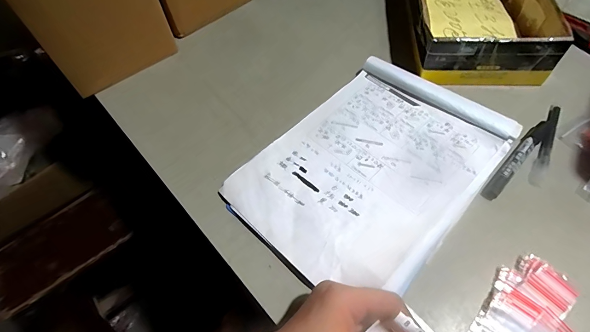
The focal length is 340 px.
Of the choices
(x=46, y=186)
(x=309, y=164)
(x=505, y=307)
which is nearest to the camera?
(x=505, y=307)

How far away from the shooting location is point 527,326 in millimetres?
300

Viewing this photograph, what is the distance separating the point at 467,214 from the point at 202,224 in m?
0.300

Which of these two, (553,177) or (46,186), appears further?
(46,186)

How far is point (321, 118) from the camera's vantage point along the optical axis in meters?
0.455

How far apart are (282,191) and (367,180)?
102 mm

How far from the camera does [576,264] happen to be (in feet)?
1.132

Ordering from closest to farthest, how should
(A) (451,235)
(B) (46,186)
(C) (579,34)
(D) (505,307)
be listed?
(D) (505,307)
(A) (451,235)
(C) (579,34)
(B) (46,186)

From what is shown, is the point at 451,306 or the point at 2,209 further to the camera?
the point at 2,209

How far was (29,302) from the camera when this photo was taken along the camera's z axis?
2.103 ft

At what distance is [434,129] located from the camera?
43.0cm

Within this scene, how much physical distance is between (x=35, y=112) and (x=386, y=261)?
92.1cm

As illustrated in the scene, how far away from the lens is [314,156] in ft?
1.393

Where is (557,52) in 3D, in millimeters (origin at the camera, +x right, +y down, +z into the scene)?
(332, -144, 425)

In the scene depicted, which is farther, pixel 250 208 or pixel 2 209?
pixel 2 209

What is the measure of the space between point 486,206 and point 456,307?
0.123 m

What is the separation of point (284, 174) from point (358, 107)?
144 millimetres

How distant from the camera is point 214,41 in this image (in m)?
0.574

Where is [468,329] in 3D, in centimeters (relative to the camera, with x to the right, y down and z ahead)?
(16.0, 15.1, 30.9)

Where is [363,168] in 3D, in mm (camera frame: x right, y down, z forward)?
(83, 3, 408)

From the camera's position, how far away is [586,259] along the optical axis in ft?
1.139

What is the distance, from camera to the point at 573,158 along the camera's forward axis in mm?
400

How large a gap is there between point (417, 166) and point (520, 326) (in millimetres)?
185
